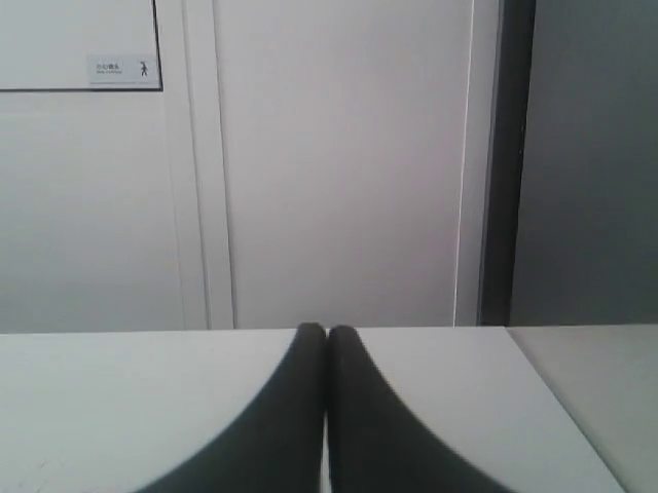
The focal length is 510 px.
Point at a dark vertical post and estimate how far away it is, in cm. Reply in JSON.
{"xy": [505, 154], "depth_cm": 94.1}
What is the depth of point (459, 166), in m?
0.981
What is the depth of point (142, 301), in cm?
105.9
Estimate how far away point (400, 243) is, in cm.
101.7
